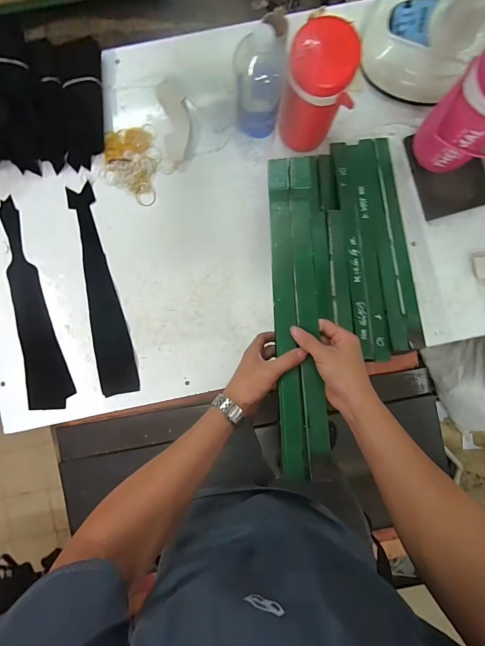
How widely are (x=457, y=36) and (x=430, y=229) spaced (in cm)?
38.0

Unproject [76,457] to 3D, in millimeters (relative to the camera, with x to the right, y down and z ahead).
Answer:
(-690, 559, 1363)

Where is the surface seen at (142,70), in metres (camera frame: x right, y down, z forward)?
(-0.243, -0.612, 0.785)

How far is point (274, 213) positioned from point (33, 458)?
166.3cm

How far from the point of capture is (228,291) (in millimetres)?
771

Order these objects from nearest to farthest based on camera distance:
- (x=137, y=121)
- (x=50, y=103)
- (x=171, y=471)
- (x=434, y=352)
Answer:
1. (x=171, y=471)
2. (x=50, y=103)
3. (x=137, y=121)
4. (x=434, y=352)

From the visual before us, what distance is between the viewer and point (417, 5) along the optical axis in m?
0.70

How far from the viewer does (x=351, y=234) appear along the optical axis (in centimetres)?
69.2

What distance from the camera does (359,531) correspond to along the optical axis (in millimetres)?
581

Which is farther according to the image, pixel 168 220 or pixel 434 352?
pixel 434 352

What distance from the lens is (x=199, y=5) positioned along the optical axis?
1.57 metres

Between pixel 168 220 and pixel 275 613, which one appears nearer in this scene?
pixel 275 613

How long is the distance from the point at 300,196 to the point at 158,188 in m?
0.41

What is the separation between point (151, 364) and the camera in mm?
761

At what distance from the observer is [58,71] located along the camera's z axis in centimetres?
73.1

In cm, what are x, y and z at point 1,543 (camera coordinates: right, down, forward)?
(-112.6, 103.1, 153.3)

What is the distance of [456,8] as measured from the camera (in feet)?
2.09

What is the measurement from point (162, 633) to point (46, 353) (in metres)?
0.70

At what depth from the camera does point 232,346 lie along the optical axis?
761 mm

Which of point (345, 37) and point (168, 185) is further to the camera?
point (168, 185)

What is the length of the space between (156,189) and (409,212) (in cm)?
61.1

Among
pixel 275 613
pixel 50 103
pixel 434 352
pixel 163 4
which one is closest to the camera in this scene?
pixel 275 613

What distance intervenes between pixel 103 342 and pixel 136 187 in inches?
14.67
